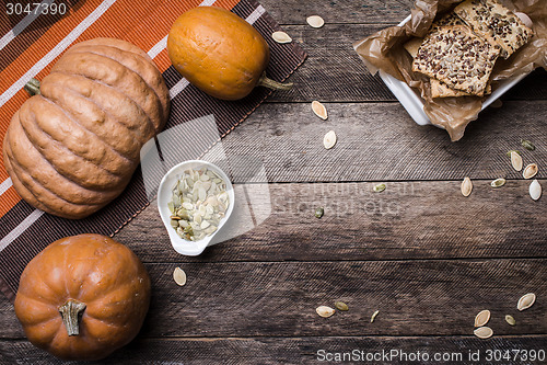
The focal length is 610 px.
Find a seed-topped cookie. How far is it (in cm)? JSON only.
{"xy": [456, 58], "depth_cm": 61.9}
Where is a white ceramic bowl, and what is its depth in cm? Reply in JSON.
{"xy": [417, 101], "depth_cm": 63.3}
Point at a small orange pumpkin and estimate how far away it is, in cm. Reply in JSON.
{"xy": [83, 297], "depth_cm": 60.0}
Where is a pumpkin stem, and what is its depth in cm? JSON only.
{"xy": [72, 316], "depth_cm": 58.5}
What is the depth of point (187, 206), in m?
0.650
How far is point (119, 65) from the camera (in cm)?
62.6
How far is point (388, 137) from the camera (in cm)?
68.2
